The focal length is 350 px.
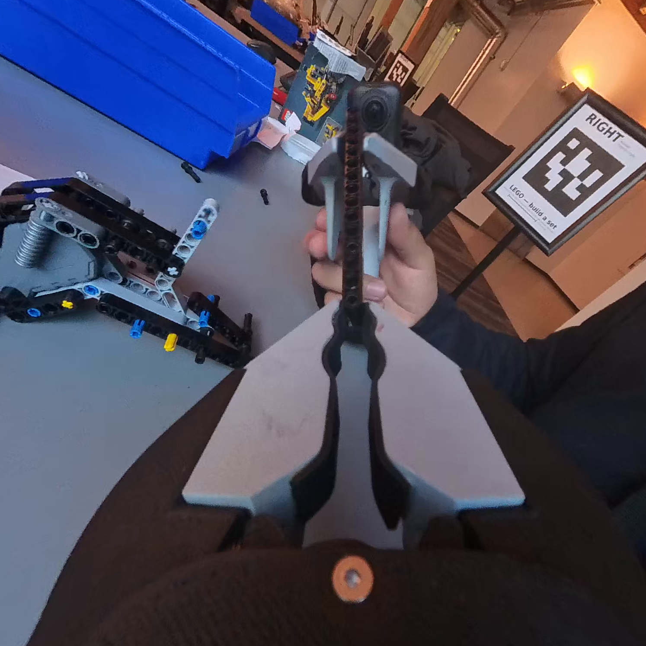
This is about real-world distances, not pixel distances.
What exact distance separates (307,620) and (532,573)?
0.109 feet

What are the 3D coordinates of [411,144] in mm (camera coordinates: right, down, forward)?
(285, -552, 1076)

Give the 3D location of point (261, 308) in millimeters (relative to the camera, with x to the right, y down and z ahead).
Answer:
(-44, -10, 273)

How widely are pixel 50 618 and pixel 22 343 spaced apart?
15.7 centimetres

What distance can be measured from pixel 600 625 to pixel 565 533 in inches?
0.54

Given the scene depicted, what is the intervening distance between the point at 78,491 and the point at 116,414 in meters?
0.035

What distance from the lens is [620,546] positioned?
5.1cm

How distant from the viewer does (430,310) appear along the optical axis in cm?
30.1

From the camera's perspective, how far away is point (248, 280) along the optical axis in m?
0.291

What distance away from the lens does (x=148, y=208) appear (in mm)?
293

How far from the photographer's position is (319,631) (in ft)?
0.143

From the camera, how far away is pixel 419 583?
0.047 meters

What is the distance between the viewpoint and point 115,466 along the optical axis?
0.500 feet

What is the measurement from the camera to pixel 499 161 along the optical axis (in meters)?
1.068

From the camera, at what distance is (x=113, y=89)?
0.347 m

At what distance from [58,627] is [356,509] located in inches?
6.34

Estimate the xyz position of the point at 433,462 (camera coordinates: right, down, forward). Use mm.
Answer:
(23, 28, 67)
